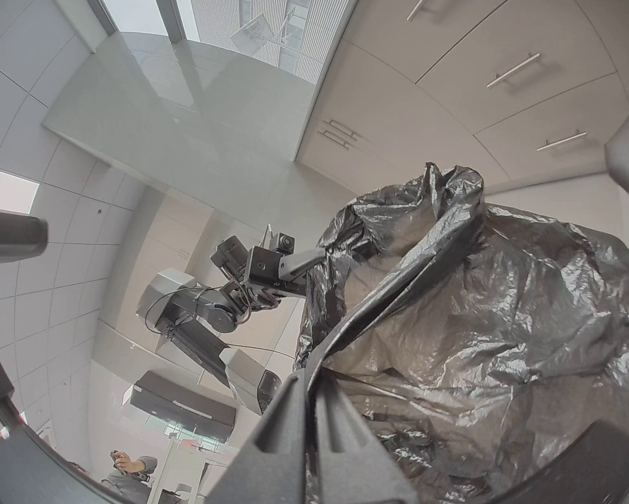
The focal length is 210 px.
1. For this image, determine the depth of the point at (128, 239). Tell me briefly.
Seen from the camera, the point at (128, 239) lies at a depth of 97.0in.
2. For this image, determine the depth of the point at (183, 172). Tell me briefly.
Seen from the camera, the point at (183, 172) lies at a depth of 39.2in.
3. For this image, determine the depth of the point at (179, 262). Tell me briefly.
Seen from the camera, the point at (179, 262) lies at a depth of 96.7in.
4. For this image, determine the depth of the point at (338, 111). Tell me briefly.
Seen from the camera, the point at (338, 111) lies at a depth of 26.2in.
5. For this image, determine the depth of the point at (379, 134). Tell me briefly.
Seen from the camera, the point at (379, 134) lies at a depth of 27.1in.
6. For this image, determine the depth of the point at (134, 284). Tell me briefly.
Seen from the camera, the point at (134, 284) lies at a depth of 90.7in.
